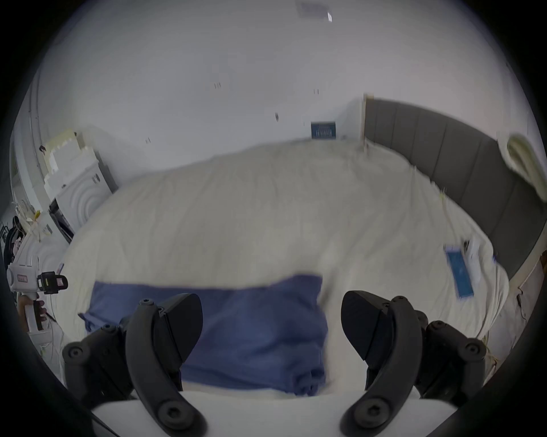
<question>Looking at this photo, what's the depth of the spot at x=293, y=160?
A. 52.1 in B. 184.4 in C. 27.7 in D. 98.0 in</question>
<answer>C. 27.7 in</answer>
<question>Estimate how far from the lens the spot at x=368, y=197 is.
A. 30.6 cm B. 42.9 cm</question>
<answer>B. 42.9 cm</answer>
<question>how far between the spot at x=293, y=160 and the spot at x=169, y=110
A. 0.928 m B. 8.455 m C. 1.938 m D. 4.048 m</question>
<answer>A. 0.928 m</answer>
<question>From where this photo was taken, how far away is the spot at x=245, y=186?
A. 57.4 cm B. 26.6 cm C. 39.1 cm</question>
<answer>A. 57.4 cm</answer>
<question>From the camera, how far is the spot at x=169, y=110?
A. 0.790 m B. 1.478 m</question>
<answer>A. 0.790 m</answer>
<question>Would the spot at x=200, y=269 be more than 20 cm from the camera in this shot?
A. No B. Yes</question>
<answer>B. Yes</answer>
